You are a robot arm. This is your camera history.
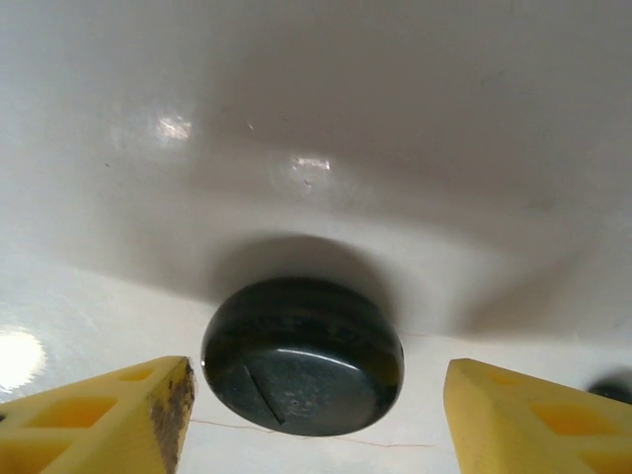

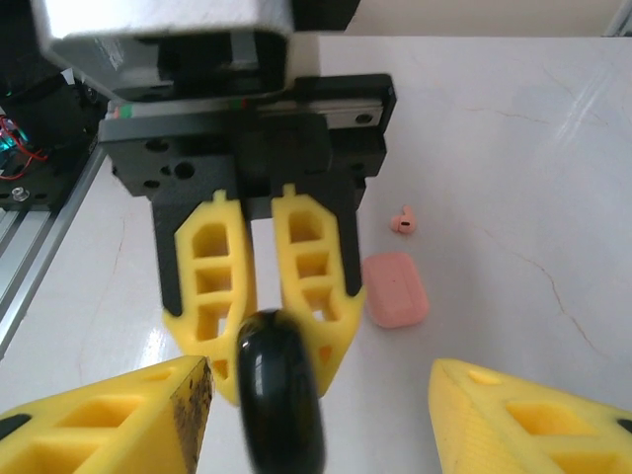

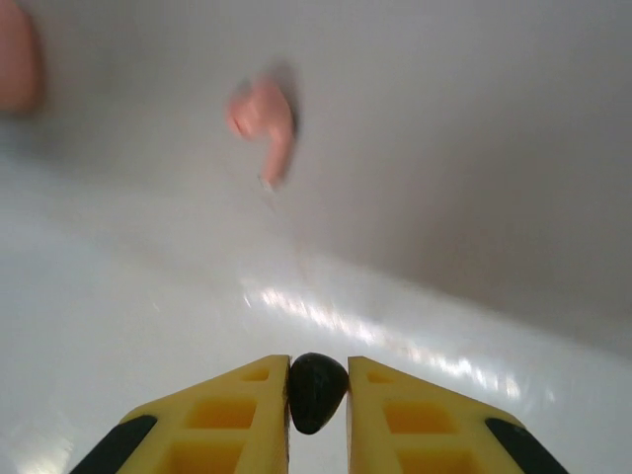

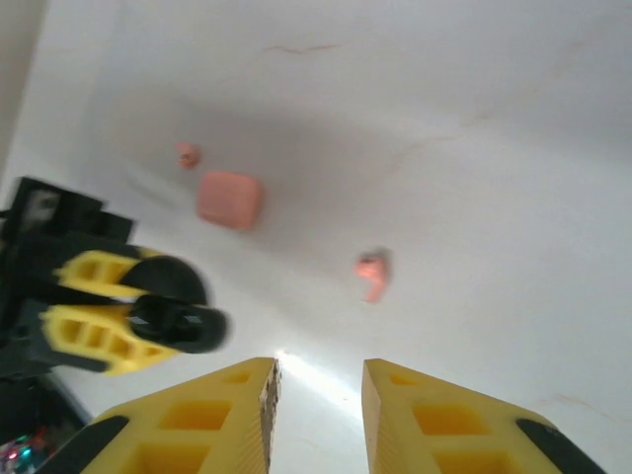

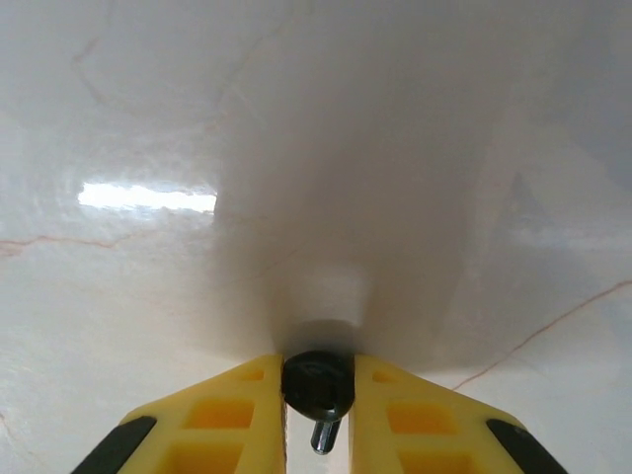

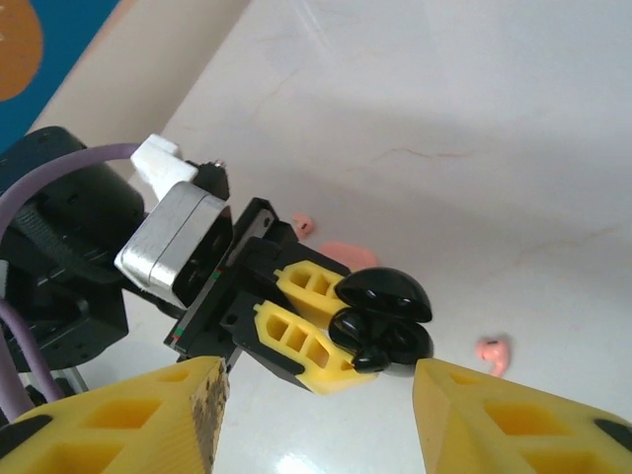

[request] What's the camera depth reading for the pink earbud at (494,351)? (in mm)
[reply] ~261 mm
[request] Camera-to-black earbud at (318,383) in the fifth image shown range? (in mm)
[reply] ~85 mm
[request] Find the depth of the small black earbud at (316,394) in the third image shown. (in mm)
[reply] ~81 mm
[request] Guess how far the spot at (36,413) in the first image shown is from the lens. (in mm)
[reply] ~64 mm
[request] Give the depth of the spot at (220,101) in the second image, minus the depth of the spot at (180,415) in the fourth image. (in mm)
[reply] 48 mm
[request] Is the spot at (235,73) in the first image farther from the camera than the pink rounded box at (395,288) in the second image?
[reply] Nope
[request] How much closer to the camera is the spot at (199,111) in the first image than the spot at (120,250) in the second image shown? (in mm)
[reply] 261 mm
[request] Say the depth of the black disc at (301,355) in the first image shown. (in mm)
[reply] ~82 mm
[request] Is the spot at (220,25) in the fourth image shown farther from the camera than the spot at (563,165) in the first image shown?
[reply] Yep
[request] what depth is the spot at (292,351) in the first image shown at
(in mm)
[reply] ~81 mm
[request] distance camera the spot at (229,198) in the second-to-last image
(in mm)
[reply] ~68 mm
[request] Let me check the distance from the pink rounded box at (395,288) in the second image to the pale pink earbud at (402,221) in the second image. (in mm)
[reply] ~73 mm
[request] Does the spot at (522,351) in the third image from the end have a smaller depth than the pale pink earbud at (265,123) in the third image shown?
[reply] Nope
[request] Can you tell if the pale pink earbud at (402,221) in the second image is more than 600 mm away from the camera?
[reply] Nope
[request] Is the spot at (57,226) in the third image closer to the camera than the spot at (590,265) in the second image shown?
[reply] Yep
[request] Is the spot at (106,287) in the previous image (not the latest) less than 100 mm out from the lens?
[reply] Yep
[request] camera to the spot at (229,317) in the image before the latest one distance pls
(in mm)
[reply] ~87 mm
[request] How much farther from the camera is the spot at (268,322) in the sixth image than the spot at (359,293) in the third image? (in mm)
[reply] 61 mm
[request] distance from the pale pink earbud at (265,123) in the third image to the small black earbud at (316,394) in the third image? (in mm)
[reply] ~77 mm
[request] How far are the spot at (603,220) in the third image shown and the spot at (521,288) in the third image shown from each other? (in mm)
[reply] ~27 mm
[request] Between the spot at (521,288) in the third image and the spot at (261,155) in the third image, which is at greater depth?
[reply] The spot at (261,155) in the third image
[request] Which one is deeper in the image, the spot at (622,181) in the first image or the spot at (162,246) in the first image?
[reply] The spot at (162,246) in the first image
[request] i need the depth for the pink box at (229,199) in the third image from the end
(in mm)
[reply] ~308 mm
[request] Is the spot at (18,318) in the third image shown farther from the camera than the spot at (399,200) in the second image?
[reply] Nope
